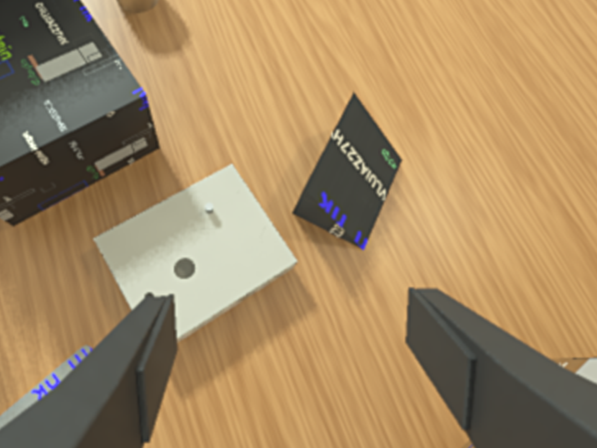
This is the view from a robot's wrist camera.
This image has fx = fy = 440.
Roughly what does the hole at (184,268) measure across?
~0.01 meters

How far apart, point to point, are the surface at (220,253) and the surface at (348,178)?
~0.08 meters

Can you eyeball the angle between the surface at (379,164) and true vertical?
~50°

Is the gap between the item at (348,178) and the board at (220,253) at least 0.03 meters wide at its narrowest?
No

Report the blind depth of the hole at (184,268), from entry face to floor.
~0.01 meters

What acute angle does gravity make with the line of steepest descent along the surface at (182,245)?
~90°

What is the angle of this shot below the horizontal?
~70°

